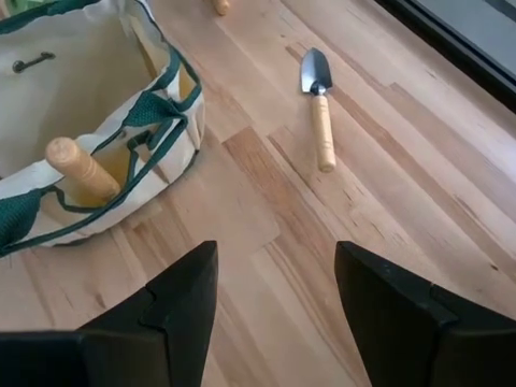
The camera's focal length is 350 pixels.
Which is closer, the wooden tool handle located at [69, 159] or the bag located at [72, 71], to the gripper fingertips?
(1) the wooden tool handle
(2) the bag

1

Relative to the TCP, is the pale wooden handle located at [320, 103] off to the right?
(1) Yes
(2) No

1

What advance is still needed to bring the fingertips level with the pale wooden handle located at [320, 103]?
(1) 29.2 cm
(2) 16.2 cm

1

